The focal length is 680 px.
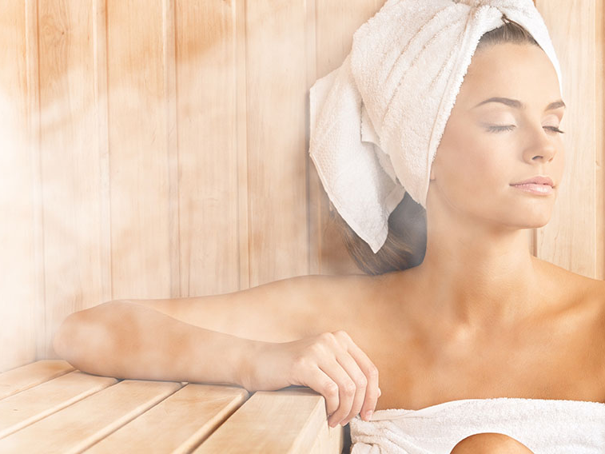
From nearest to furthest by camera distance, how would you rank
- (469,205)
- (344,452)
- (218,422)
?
(218,422) → (469,205) → (344,452)

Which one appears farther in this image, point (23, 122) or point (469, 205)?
point (23, 122)

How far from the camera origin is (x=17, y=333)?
141cm

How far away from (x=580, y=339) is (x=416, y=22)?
0.58 m

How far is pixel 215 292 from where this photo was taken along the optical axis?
1.36m

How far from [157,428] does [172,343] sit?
0.78 feet

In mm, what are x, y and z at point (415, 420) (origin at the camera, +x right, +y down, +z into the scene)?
(185, 316, 1129)

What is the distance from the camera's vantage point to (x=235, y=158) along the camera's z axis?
1355 millimetres

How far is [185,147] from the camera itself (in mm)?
1367

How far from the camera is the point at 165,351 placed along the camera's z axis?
1033 mm

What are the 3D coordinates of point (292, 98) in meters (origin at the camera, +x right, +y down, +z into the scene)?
(-0.02, -0.25, 1.33)

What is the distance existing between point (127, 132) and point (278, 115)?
314 millimetres

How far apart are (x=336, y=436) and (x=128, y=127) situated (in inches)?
29.0

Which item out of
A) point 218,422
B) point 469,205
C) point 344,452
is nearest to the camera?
point 218,422

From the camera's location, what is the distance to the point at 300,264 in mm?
1348

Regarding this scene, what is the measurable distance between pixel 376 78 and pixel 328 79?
0.48ft

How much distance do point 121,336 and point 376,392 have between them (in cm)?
42

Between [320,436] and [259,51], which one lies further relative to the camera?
[259,51]

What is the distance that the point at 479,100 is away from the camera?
1.07 meters

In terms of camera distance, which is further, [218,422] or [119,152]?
[119,152]

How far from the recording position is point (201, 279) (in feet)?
4.50

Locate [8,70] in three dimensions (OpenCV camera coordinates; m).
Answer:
(-0.61, -0.32, 1.39)

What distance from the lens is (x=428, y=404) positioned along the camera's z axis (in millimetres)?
1149
